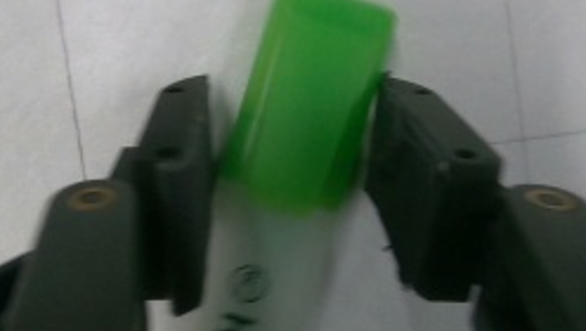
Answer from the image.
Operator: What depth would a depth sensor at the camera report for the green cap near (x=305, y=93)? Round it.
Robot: 0.10 m.
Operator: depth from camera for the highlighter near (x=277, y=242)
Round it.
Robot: 0.10 m.
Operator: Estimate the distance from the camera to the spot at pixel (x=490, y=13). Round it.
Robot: 0.11 m.
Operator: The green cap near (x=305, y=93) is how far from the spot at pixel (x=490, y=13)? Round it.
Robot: 0.04 m.
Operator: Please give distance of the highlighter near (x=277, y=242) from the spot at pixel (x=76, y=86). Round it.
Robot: 0.05 m.
